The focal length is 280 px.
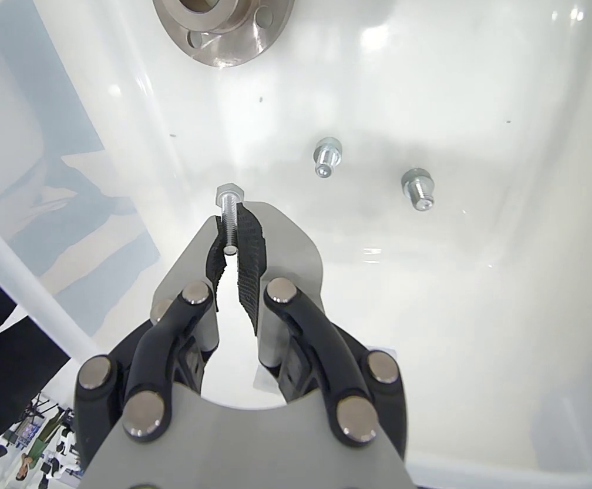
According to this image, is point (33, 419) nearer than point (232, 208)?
No

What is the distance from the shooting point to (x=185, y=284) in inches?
3.58

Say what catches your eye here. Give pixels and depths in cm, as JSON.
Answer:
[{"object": "white tray", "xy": [480, 335], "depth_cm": 19.9}, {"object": "long silver bolt", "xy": [229, 206], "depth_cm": 12.5}]

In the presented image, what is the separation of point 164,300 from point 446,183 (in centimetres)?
12.7

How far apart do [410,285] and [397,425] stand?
12.2 centimetres

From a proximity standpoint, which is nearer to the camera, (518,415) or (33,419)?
(518,415)

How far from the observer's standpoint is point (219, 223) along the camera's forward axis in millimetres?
120

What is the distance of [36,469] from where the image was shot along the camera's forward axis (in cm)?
358.0

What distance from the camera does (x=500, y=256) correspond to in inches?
6.11

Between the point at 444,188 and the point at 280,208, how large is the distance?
0.081 m

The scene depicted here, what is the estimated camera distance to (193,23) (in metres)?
0.085

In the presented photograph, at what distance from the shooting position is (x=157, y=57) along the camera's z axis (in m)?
0.114

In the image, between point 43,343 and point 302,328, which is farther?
point 43,343

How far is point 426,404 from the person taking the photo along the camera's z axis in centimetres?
27.1

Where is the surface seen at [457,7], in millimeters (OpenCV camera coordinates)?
(54, -79, 91)

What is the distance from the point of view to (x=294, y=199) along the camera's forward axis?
0.507 feet

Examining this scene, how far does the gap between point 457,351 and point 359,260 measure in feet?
0.348

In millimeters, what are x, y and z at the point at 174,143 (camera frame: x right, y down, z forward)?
(-67, -55, 142)
